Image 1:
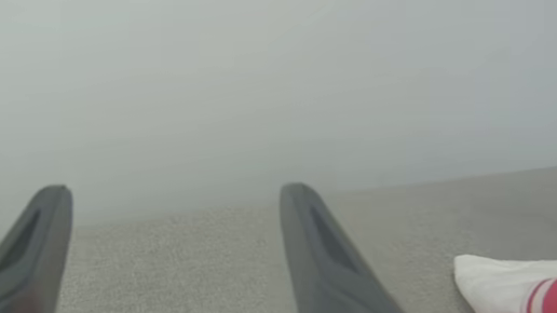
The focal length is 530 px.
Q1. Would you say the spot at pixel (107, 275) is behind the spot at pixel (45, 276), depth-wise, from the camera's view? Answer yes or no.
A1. yes

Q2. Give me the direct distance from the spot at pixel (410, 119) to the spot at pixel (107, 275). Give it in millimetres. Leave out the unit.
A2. 470

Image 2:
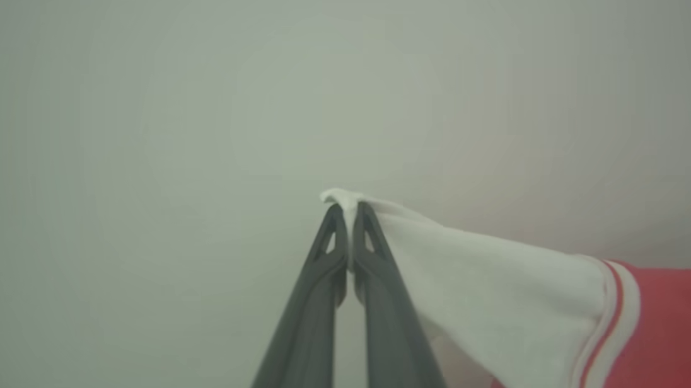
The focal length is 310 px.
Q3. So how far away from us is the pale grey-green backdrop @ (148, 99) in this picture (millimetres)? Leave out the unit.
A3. 244

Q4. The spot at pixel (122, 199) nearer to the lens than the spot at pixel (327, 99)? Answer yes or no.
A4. no

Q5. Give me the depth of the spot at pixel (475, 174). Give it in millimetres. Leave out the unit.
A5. 249

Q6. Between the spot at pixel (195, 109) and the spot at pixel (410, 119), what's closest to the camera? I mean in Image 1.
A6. spot at pixel (195, 109)

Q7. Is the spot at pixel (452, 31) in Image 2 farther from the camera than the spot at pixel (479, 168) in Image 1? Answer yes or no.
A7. no

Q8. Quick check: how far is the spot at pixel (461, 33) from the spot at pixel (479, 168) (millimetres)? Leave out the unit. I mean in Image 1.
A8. 204

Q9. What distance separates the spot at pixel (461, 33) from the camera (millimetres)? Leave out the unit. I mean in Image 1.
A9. 678

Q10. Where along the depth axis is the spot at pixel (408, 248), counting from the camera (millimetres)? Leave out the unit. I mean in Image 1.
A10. 399

